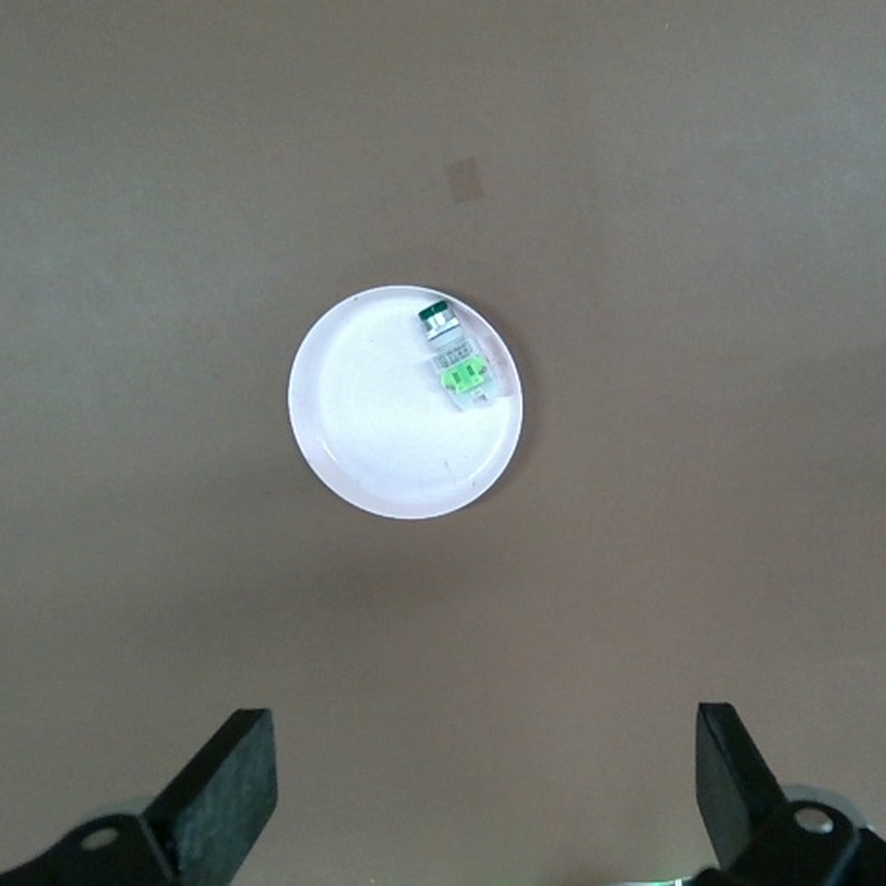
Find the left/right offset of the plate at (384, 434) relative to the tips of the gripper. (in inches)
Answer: left by 4.4 in
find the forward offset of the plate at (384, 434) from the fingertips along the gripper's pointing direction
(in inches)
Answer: approximately 16.6 in
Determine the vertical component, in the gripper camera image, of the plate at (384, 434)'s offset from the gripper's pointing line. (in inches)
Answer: up by 1.5 in
